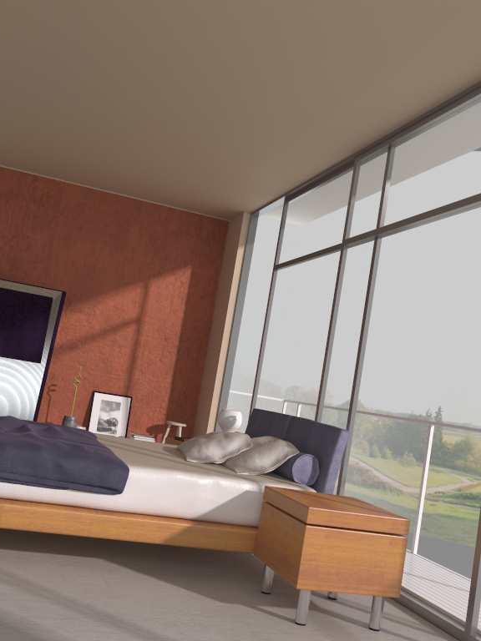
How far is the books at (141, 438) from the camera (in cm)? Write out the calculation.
Edges: (128, 436), (155, 439)
Actual span: about 31.3 cm
Span in the image = sqrt((155 - 128)^2 + (439 - 436)^2) = 27 px
Focal length: about 740 px
Distance = focal length * actual span / span in the image = 740 * 31.3 / 27 = 857.9 cm
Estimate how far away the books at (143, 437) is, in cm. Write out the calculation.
Edges: (128, 435), (155, 439)
Actual span: about 31.0 cm
Span in the image = sqrt((155 - 128)^2 + (439 - 435)^2) = 27 px
Distance = focal length * actual span / span in the image = 740 * 31.0 / 27 = 849.6 cm
